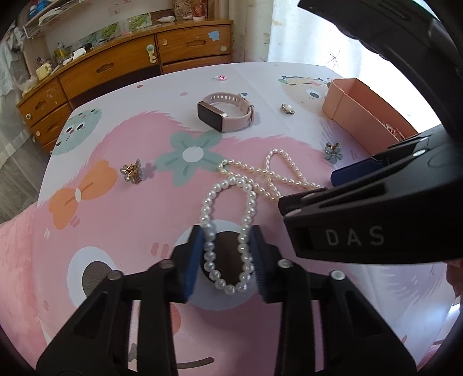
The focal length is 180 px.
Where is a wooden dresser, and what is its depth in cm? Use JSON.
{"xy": [182, 44], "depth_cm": 59.3}
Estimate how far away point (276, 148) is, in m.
0.181
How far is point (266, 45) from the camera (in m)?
0.483
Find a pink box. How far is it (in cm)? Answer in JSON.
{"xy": [351, 103], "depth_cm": 17.6}
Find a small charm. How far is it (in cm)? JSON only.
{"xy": [132, 171], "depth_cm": 14.7}
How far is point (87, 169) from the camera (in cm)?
16.5
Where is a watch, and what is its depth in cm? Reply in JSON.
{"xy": [217, 119], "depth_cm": 18.1}
